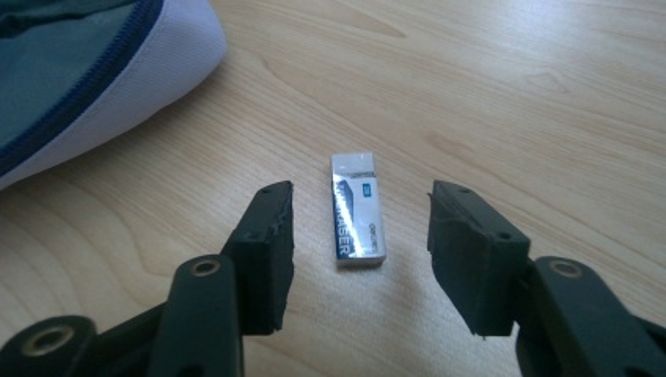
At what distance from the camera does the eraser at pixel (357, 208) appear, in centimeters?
Around 12.8 centimeters.
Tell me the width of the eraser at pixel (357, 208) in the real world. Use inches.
Close to 0.7 inches.
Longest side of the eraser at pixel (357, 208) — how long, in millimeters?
It's 43 millimeters long.
